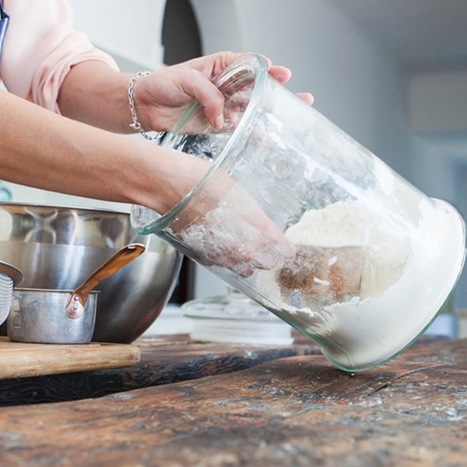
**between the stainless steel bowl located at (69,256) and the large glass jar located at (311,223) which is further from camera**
stainless steel bowl

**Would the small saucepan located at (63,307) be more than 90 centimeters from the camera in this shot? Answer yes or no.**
Yes

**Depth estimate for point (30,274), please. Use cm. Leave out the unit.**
130.4

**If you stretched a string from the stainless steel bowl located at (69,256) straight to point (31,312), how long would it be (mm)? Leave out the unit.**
116

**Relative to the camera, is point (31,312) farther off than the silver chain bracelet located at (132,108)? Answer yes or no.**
No

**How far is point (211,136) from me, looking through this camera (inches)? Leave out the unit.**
52.2

